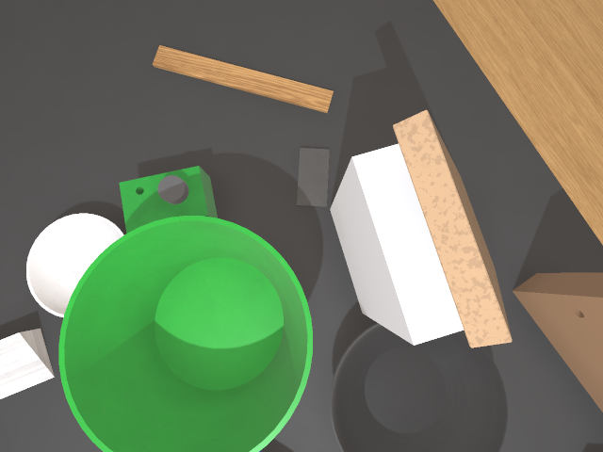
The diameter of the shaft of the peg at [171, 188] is 2.6 cm.
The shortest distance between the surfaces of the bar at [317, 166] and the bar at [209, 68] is 4.6 cm.
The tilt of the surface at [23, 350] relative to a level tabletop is 28 degrees.
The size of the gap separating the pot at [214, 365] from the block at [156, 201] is 2.5 cm.
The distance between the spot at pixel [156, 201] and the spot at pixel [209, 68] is 17.7 cm.
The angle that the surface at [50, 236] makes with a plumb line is 36 degrees.
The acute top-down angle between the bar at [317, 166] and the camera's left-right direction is 87 degrees.
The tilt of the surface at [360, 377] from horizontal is 38 degrees.
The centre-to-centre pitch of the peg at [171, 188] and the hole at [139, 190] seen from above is 3.6 cm.
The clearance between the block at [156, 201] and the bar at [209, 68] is 11.1 cm.
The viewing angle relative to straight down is 8 degrees.
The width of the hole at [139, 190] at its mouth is 0.8 cm.
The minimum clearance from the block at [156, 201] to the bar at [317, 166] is 8.9 cm.
